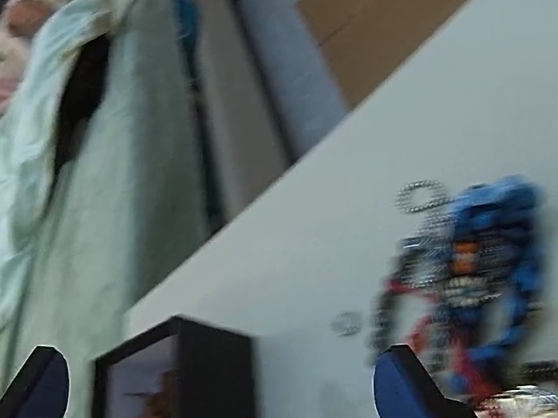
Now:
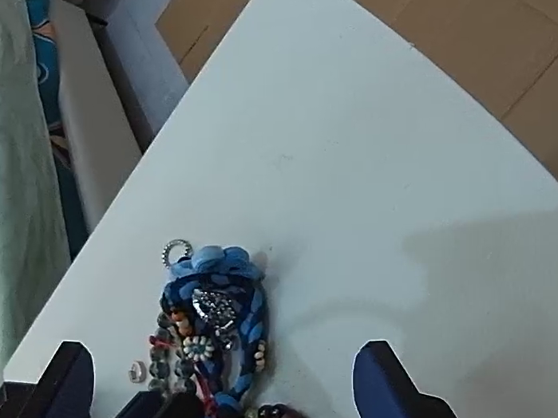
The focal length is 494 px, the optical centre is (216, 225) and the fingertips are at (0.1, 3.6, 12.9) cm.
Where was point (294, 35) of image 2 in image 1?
out of view
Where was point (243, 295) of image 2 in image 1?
[522, 240]
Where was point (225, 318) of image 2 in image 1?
[494, 264]
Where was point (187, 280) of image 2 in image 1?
[485, 208]
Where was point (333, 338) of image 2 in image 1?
out of view
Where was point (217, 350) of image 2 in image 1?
[483, 298]
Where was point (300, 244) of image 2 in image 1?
out of view
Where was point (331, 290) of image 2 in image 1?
out of view
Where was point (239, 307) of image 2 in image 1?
[513, 253]
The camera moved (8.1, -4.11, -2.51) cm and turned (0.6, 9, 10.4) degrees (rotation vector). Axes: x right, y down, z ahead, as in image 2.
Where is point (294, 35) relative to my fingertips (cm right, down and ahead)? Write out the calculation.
In image 1: out of view, so can't triangulate
Estimated depth ≈ 22.3 cm
Right of the camera ≈ 3.7 cm
Down from the camera ≈ -9.2 cm
From the fingertips = (right, down, depth) − fingertips = (3.7, -9.2, 22.3) − (0.1, 3.6, 12.9) = (3.6, -12.8, 9.4) cm
Would the fingertips close on that exact spot? no
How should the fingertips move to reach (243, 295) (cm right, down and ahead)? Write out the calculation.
In image 1: (522, 240)
Lens distortion: too large to triangulate
Estimated depth ≈ 20.6 cm
Right of the camera = (x − centre x) × depth / focal length = (243 − 216) × 20.6 / 494 = 1.1 cm
Down from the camera = (y − centre y) × depth / focal length = (295 − 225) × 20.6 / 494 = 2.9 cm
From the fingertips = (right, down, depth) − fingertips = (1.1, 2.9, 20.6) − (0.1, 3.6, 12.9) = (1.0, -0.7, 7.7) cm
Would the fingertips close on that exact spot? no
